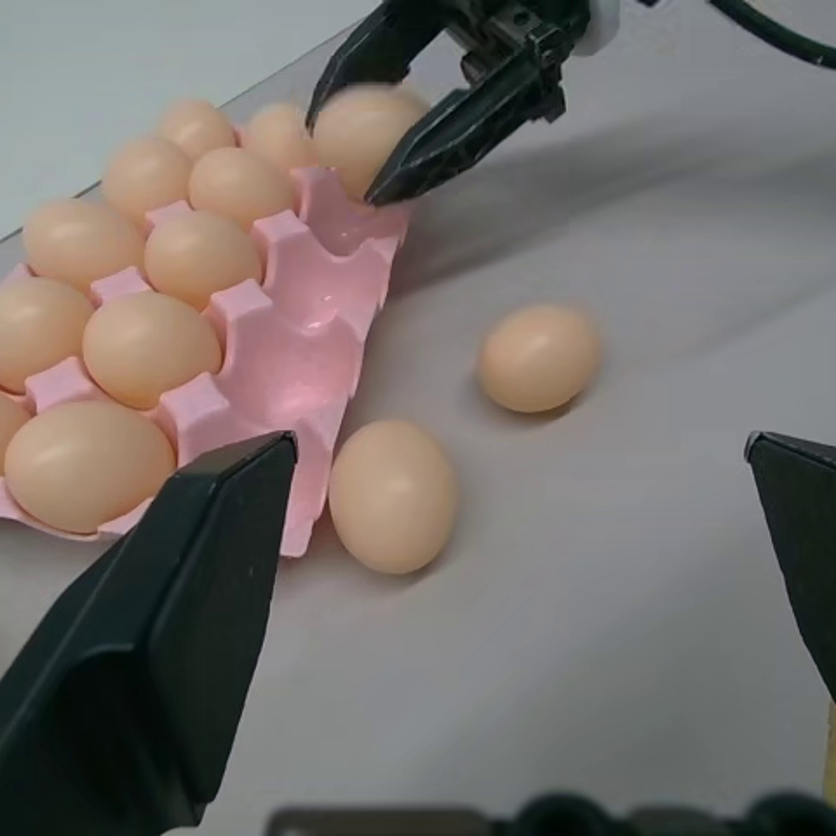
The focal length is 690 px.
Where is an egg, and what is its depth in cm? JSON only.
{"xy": [394, 486], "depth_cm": 19.1}
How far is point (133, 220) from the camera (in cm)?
26.8
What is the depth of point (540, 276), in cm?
29.9
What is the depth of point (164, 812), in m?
0.067
